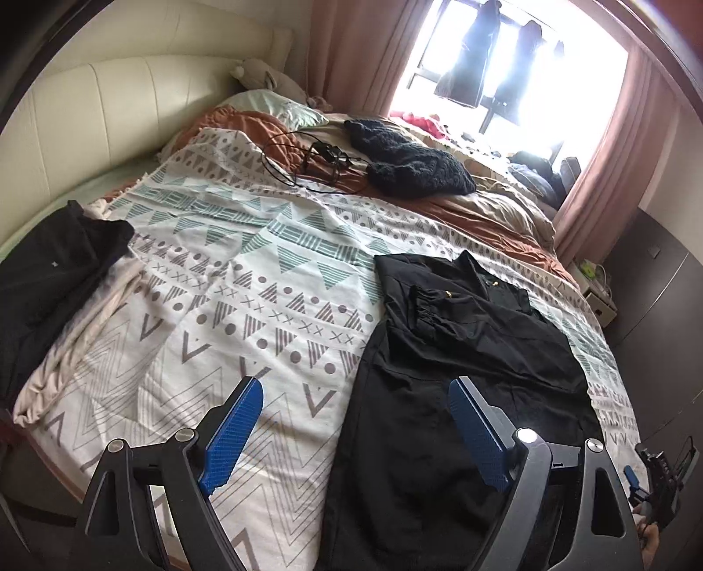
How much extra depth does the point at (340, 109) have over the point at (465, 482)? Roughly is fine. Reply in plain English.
The range offset of the point at (340, 109) beyond the point at (465, 482) is 103 cm.
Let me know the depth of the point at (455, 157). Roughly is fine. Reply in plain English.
The distance from the camera to the point at (455, 157) is 140 cm.
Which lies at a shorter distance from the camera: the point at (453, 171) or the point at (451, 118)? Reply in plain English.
Looking at the point at (453, 171) and the point at (451, 118), the camera sits closer to the point at (453, 171).
